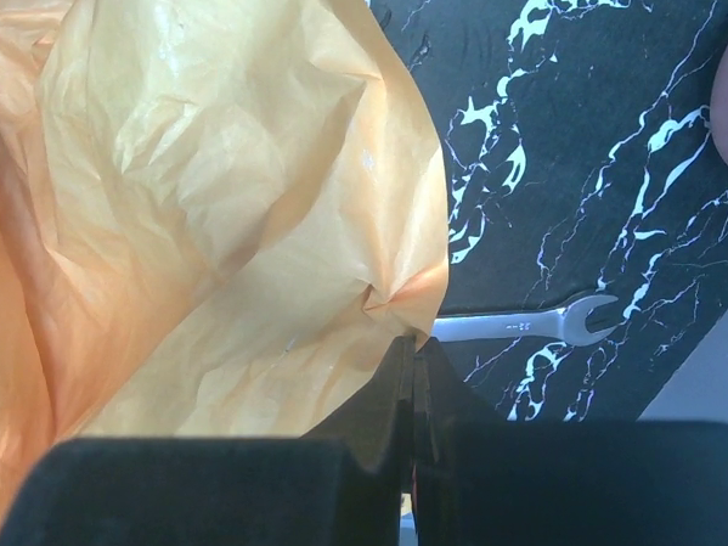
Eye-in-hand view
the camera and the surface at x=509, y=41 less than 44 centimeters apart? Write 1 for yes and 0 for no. 1
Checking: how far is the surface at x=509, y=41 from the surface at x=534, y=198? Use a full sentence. The segment joining the surface at x=509, y=41 and the surface at x=534, y=198 has a length of 8.8 centimeters.
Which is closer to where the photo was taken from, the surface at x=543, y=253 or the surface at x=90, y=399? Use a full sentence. Of the surface at x=90, y=399 and the surface at x=543, y=253, the one nearer the lens is the surface at x=90, y=399.
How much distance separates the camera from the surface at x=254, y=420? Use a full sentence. The surface at x=254, y=420 lies at roughly 16.3 centimeters from the camera.
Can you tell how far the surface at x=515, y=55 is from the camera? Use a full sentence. The surface at x=515, y=55 has a depth from the camera of 25.5 centimeters.
